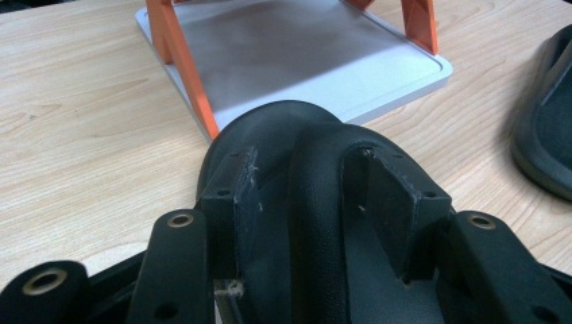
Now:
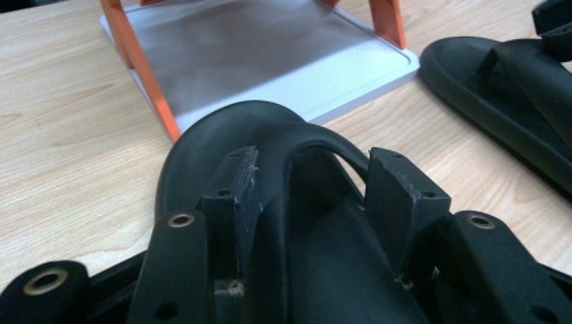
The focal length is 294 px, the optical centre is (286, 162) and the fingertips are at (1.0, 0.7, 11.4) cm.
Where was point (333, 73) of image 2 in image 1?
[366, 76]
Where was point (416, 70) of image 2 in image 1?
[447, 77]
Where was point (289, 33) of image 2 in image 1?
[319, 35]
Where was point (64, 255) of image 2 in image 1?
[105, 244]
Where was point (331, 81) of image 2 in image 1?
[363, 84]
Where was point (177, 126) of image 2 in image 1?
[215, 122]
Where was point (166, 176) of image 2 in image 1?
[207, 170]
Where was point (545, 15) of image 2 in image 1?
out of view
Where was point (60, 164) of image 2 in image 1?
[98, 154]
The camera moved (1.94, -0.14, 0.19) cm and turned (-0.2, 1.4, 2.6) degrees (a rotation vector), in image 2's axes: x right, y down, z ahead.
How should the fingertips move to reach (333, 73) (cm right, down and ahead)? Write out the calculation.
Same point in image 1: (366, 76)
Lens distortion: small
With the camera's turn undone = (366, 76) rotated by (0.2, -1.4, -2.6) degrees = (354, 72)
Disparity in x = 354 - 333 = 21 px
Pixels from centre = 354 - 286 = 68 px
Depth = (focal length * move right - pixels from centre * move ahead) / disparity = (294 * 1.94 - 68 * 0.19) / 21 = (570.36 - 12.92) / 21 = 557.44 / 21 = 26.5 cm
Right of the camera = (x - centre x) * depth / focal length = (333 - 286) * 26.5 / 294 = 4.2 cm
Down from the camera = (y - centre y) * depth / focal length = (73 - 162) * 26.5 / 294 = -8.0 cm
Offset = (right, down, depth) - fingertips = (4.2, -8.0, 26.5) - (1.0, 0.7, 11.4) = (3.2, -8.7, 15.1) cm
Would closing now pinch that exact spot? no
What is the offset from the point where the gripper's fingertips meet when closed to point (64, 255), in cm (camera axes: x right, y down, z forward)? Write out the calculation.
Same point in image 1: (105, 244)
Lens distortion: small
With the camera's turn undone = (105, 244) rotated by (0.2, -1.4, -2.6) degrees = (99, 253)
Disparity in x = 99 - 64 = 35 px
Pixels from centre = 99 - 286 = -187 px
Depth = (focal length * move right - pixels from centre * move ahead) / disparity = (294 * 1.94 - (-187) * 0.19) / 35 = (570.36 - (-35.53)) / 35 = 605.89 / 35 = 17.3 cm
Right of the camera: about -13.2 cm
Down from the camera: about 5.6 cm
Offset = (right, down, depth) - fingertips = (-13.2, 5.6, 17.3) - (1.0, 0.7, 11.4) = (-14.2, 4.9, 5.9) cm
Would closing now pinch that exact spot? no
